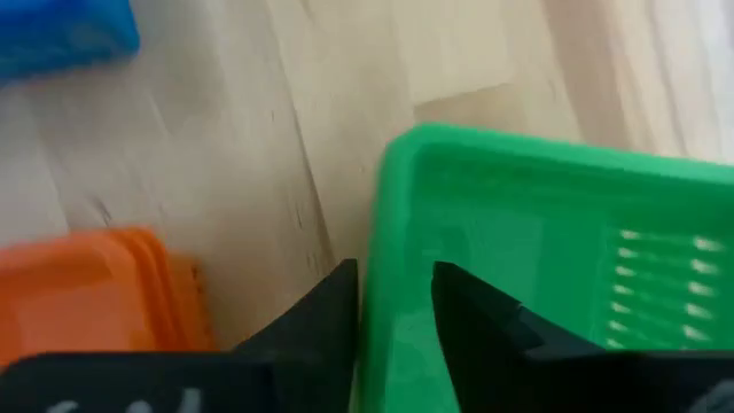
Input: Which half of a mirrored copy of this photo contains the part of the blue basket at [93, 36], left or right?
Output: Right.
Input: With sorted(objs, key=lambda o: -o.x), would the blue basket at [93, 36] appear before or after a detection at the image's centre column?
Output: After.
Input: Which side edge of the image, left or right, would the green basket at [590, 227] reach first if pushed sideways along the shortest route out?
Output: Right.
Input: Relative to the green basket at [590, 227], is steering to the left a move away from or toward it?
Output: Away from.
